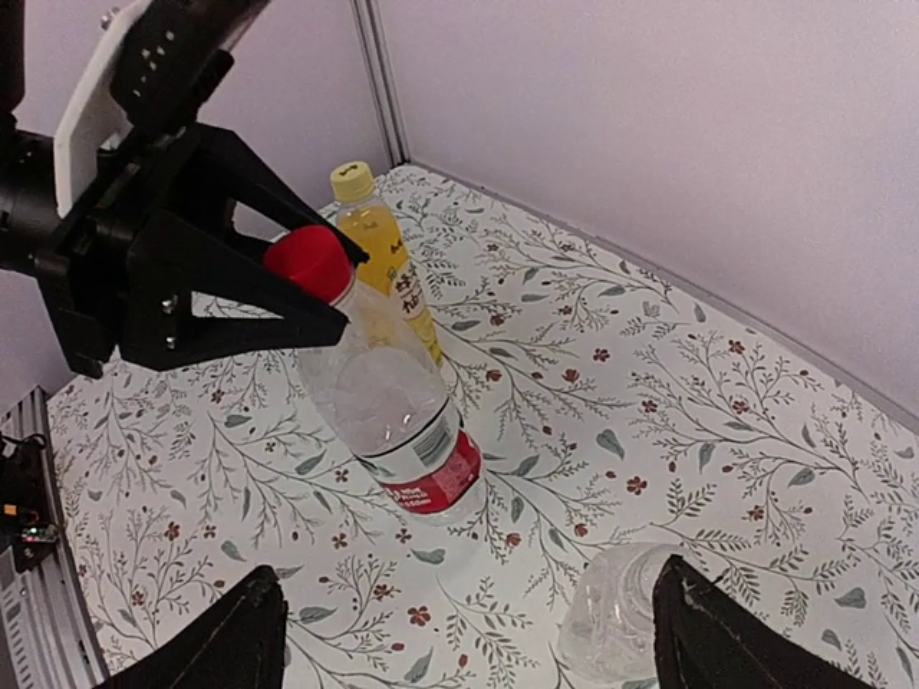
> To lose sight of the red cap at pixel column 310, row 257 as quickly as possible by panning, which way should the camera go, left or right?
right
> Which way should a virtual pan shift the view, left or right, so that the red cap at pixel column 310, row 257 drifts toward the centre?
left
